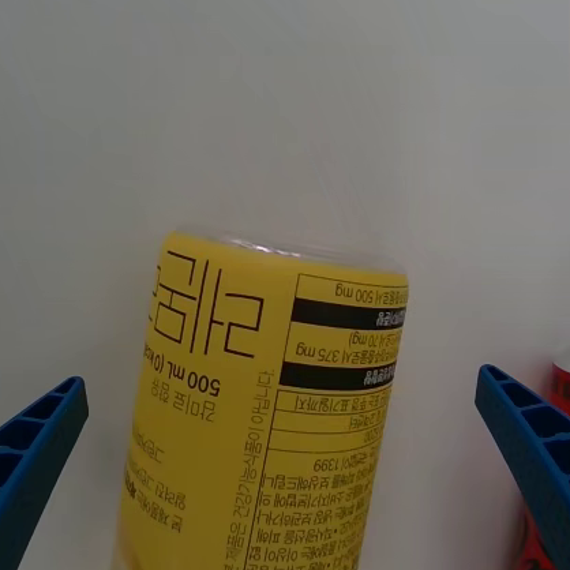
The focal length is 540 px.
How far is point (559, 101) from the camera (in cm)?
18.8
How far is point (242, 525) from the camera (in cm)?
10.9
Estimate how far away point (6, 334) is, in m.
0.158
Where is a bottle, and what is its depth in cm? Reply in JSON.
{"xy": [272, 476], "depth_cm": 10.9}
